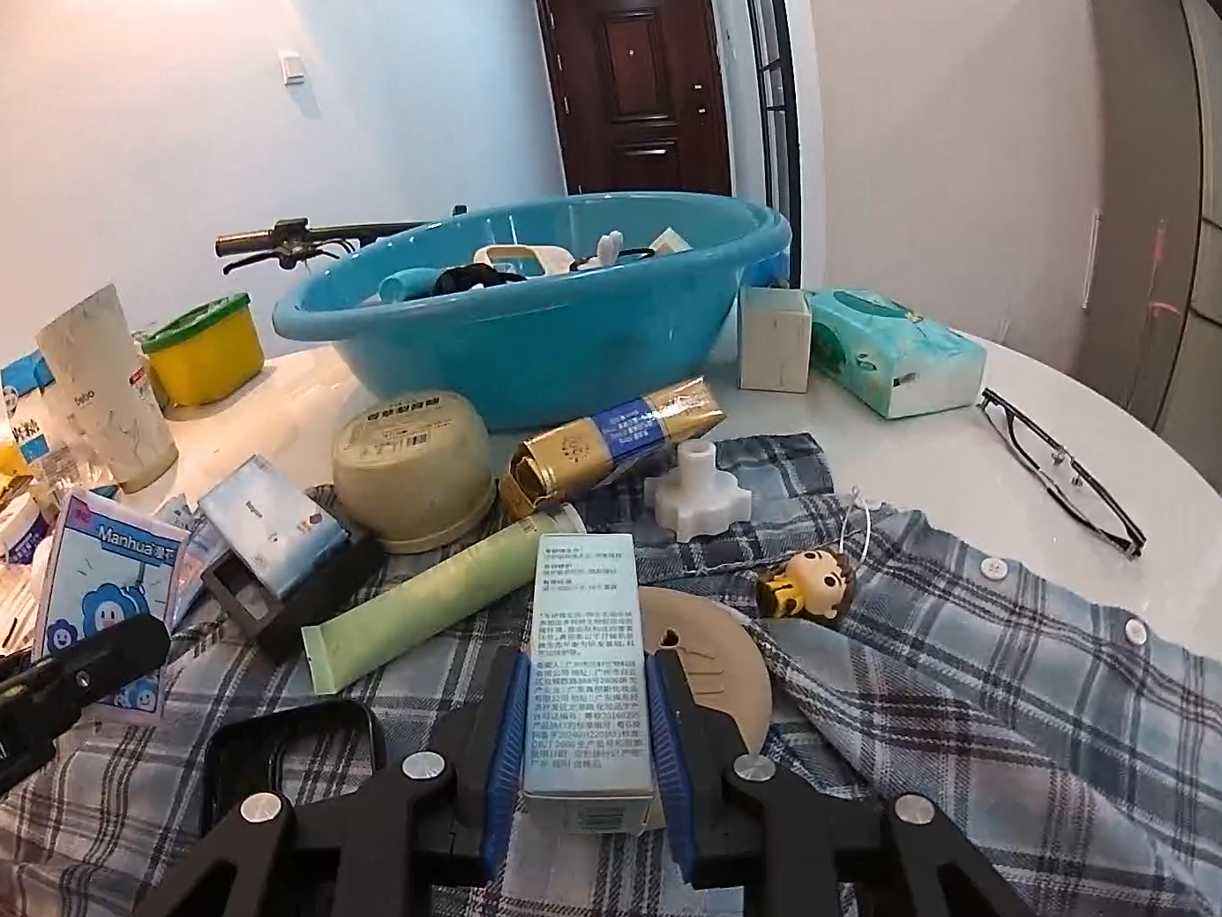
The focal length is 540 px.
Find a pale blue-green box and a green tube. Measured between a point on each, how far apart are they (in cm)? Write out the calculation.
Pale blue-green box: at (588, 676), depth ≈ 12.2 cm
Green tube: at (442, 606), depth ≈ 19.1 cm
Gap across the image ≈ 5.2 cm
Depth gap = 19.1 − 12.2 = 6.9 cm
Straight-line distance = √(gap across the image² + depth gap²) = √(5.2² + 6.9²) = 8.6 cm
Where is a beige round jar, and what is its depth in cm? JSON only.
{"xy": [414, 474], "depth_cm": 20.6}
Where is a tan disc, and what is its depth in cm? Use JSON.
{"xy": [707, 667], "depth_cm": 15.1}
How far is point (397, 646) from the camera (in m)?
0.188
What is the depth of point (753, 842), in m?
0.064
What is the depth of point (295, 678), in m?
0.187
